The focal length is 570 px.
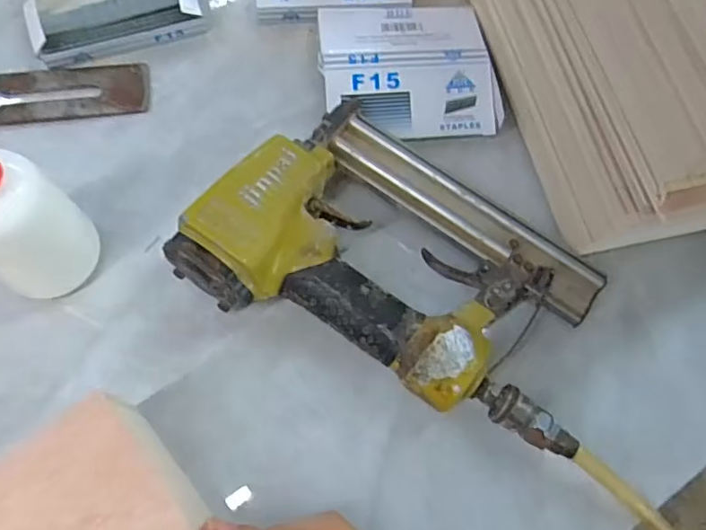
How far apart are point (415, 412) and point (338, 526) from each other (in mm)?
89

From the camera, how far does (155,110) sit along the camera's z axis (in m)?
0.42

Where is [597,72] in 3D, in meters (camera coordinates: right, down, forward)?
(0.140, -0.110, 0.328)

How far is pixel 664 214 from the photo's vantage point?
0.30 metres

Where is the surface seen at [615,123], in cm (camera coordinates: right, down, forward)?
(14.6, -7.9, 32.1)

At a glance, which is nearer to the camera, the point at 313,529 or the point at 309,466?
the point at 313,529

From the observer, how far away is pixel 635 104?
0.30 meters

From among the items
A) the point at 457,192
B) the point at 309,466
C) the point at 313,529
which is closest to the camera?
the point at 313,529

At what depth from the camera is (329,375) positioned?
1.174 ft

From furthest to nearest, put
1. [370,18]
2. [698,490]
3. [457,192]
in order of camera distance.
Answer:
[698,490]
[370,18]
[457,192]

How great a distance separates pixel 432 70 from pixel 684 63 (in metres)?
0.18

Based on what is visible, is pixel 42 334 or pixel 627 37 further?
pixel 42 334

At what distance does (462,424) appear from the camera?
353 millimetres

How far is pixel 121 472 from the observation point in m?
0.26

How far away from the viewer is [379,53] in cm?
41.5

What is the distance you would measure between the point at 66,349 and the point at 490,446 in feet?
0.89

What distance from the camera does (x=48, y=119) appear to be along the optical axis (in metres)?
0.41

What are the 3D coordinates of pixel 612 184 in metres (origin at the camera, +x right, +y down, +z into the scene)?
(0.150, -0.047, 0.333)

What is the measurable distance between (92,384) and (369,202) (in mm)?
216

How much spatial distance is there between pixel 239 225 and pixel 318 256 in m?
0.05

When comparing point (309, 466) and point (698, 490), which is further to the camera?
point (698, 490)

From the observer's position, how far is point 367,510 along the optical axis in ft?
1.09

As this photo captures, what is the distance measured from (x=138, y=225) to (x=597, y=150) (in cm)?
29.8
